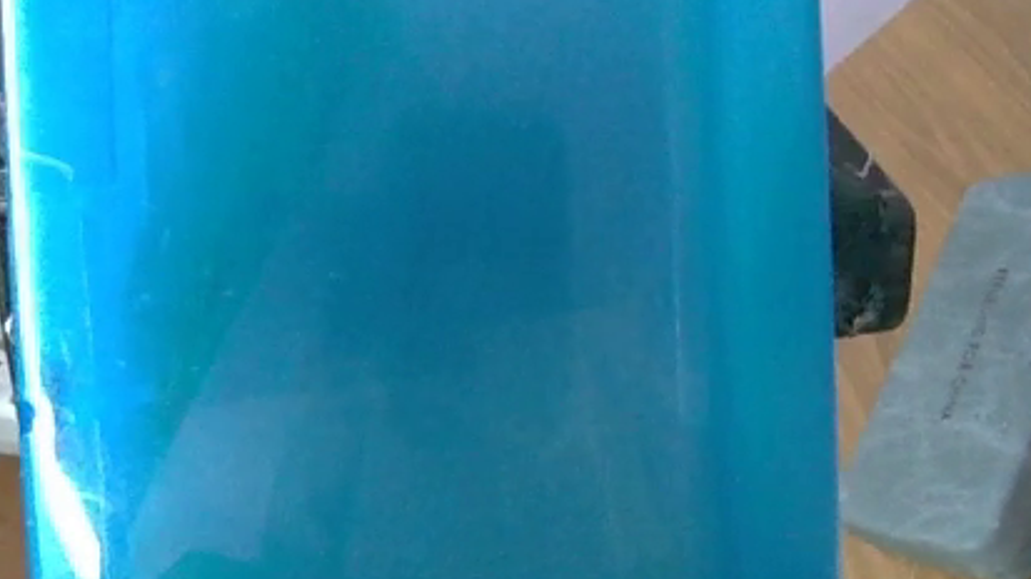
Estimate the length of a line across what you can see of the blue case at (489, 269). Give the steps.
True span ~ 5.1 cm
Edges: (17, 282), (830, 261)
Apparent span = sqrt((830 - 17)**2 + (282 - 261)**2) = 813 px
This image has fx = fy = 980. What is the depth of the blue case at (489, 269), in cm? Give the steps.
Depth = focal length * true span / apparent span = 980 * 5.1 / 813 = 6.1 cm
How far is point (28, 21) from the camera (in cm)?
6.1
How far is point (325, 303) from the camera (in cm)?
5.8
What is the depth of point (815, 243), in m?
0.061
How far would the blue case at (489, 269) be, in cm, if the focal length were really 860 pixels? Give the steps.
Depth = focal length * true span / apparent span = 860 * 5.1 / 813 = 5.4 cm
